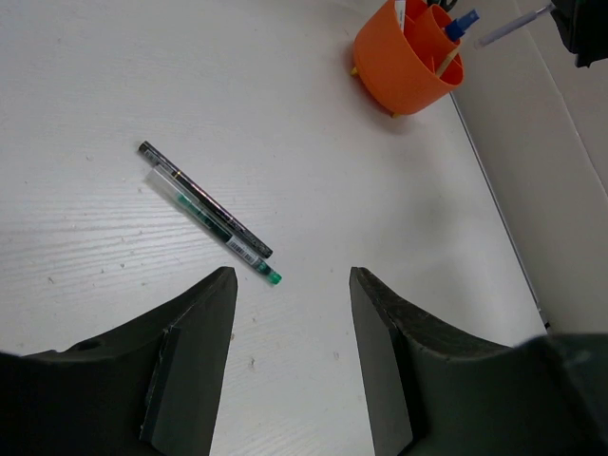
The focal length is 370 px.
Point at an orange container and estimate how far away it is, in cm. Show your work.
Location: (400, 78)
Opposite edges: (372, 17), (447, 92)
Size in the image = √((447 - 372)² + (92 - 17)²) = 106 px
Actual size ≈ 13.8 cm
Depth = focal length · actual size / size in the image = 370 · 13.8 / 106 = 48.2 cm
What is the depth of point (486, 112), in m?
0.73
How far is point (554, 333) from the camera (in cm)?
68.5
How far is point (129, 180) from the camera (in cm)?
28.4
